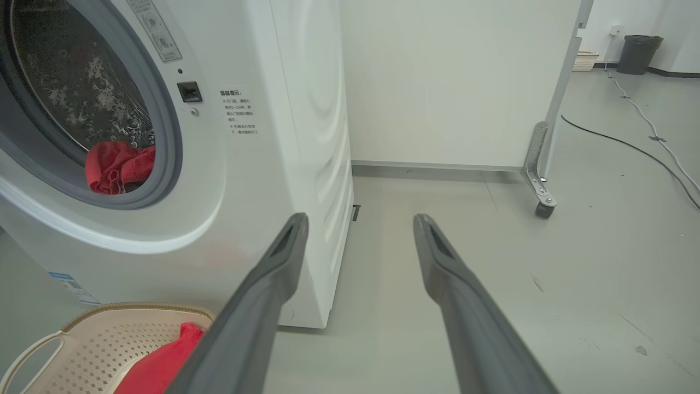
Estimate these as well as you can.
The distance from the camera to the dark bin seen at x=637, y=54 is 1.995 m.
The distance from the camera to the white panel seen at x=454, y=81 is 0.727 m.
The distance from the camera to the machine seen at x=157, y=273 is 0.444 m.
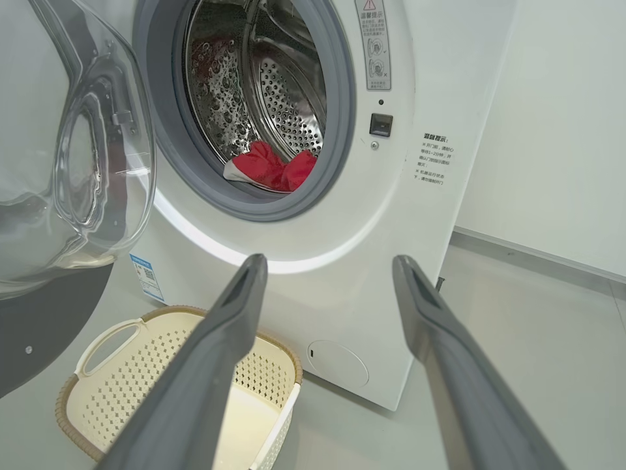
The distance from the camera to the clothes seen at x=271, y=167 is 0.502 m.
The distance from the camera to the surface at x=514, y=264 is 0.881 m.
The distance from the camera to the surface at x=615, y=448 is 0.477 m.
